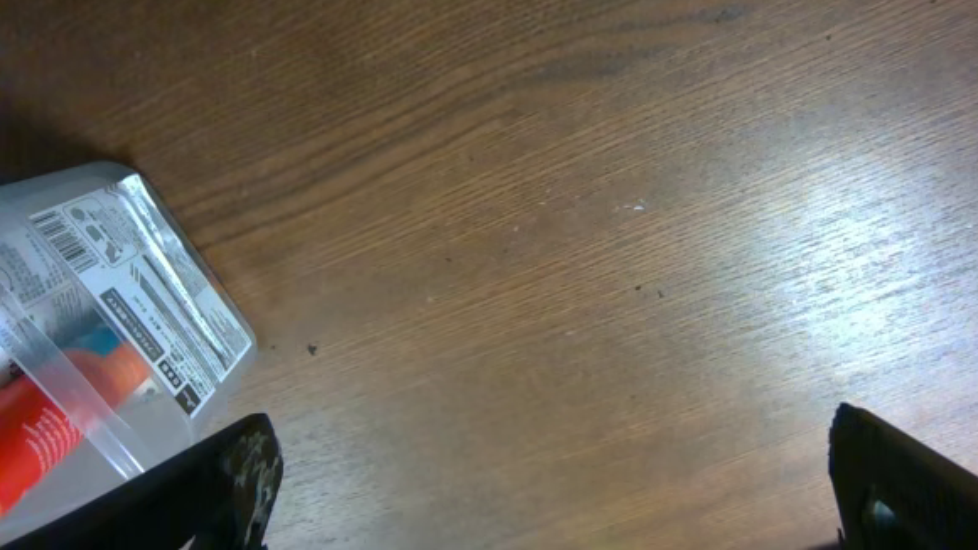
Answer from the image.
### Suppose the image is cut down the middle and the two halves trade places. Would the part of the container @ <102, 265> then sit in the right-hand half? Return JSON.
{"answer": "yes"}

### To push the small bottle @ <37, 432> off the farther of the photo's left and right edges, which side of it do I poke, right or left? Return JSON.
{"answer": "left"}

